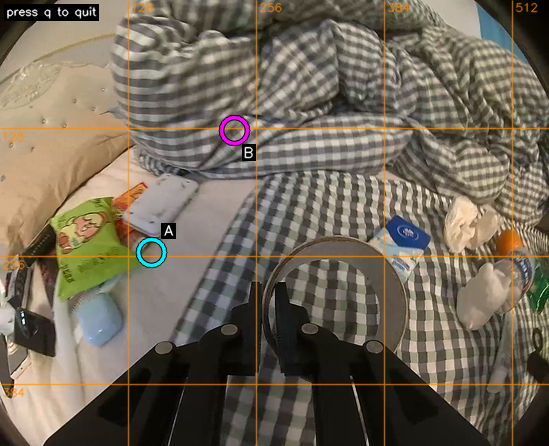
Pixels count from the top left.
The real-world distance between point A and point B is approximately 17.3 cm.
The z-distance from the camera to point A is 21.3 cm.
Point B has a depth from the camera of 23.3 cm.
